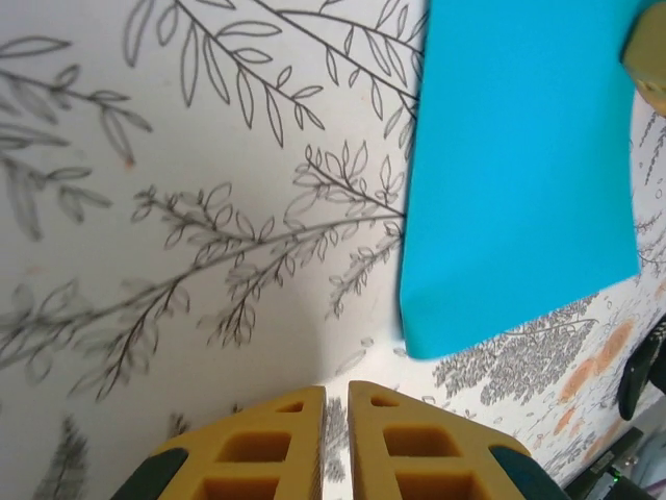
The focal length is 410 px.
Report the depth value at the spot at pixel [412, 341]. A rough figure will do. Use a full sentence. The depth at the spot at pixel [412, 341] is 4 inches.
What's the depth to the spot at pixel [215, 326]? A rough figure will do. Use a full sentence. The picture puts the spot at pixel [215, 326] at a depth of 3 inches.
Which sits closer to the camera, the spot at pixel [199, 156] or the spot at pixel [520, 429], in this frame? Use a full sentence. Of the spot at pixel [520, 429] and the spot at pixel [199, 156], the one nearer the lens is the spot at pixel [199, 156].
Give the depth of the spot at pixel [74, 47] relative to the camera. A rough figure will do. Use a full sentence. The picture puts the spot at pixel [74, 47] at a depth of 2 inches.
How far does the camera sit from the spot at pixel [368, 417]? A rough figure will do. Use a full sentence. The spot at pixel [368, 417] appears at a camera distance of 3 inches.
